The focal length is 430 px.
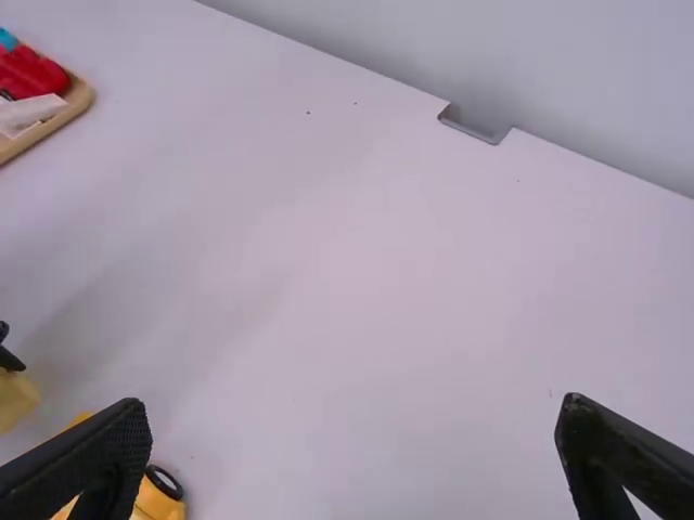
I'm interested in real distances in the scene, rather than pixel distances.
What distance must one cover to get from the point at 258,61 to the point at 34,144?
25.1 centimetres

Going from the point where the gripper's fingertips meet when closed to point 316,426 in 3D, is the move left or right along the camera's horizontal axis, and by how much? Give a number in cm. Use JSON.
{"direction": "left", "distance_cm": 2.1}

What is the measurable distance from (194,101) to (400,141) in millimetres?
227

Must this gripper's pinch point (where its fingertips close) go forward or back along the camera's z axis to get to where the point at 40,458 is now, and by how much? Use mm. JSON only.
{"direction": "back", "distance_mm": 29}

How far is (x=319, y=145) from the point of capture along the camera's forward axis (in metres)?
0.399

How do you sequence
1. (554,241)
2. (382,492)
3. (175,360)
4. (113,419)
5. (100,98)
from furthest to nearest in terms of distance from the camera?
(100,98) → (554,241) → (175,360) → (382,492) → (113,419)

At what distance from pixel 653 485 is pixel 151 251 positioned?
355 millimetres

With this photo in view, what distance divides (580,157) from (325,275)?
246 mm

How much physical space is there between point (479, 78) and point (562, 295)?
0.743ft

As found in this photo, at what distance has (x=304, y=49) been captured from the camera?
1.594ft

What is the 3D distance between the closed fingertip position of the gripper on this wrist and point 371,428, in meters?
0.181

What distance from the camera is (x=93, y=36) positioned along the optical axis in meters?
0.537

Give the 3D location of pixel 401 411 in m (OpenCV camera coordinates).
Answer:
(0.034, 0.092, 0.267)

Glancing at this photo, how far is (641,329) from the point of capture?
281 mm

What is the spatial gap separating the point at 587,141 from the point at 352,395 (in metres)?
0.305

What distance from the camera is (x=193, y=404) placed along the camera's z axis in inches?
11.00

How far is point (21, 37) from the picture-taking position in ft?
1.798

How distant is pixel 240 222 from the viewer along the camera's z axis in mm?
357

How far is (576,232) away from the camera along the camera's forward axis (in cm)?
32.6

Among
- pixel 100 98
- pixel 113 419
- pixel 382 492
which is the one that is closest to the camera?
pixel 113 419

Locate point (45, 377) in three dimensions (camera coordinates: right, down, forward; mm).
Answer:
(-215, 80, 298)

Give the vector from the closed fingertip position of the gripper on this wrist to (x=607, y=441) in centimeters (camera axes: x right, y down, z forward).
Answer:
(4.6, -0.3, -1.9)

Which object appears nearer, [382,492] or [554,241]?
[382,492]

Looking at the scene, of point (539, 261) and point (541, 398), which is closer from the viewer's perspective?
point (541, 398)

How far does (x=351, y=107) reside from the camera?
0.424m

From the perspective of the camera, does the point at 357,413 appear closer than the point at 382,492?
No

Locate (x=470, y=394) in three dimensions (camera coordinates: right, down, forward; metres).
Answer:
(0.077, 0.082, 0.268)
